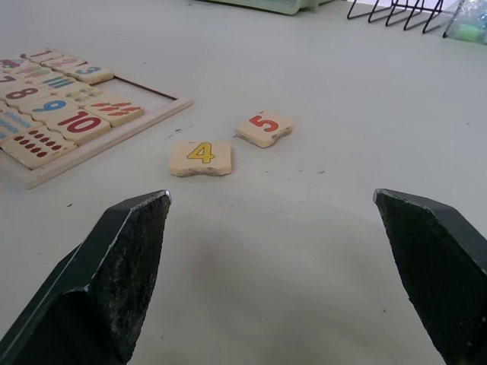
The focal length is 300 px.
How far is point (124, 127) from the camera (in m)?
0.20
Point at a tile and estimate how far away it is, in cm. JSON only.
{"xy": [192, 157], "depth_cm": 17.3}
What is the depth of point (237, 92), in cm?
25.2
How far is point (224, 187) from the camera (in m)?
0.16
